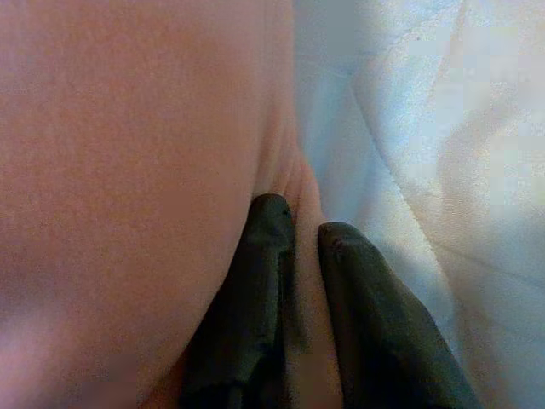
Q: Based on this photo, what's the distance between the spot at <229, 183> and the spot at <315, 220> (cm)?
A: 3.4 centimetres
Q: Please compare the spot at <332, 372> and the spot at <315, 220> and say which is nearer to the camera.
A: the spot at <332, 372>
Q: At what distance from the camera does the spot at <237, 245> appear (cm)?
A: 7.0 centimetres
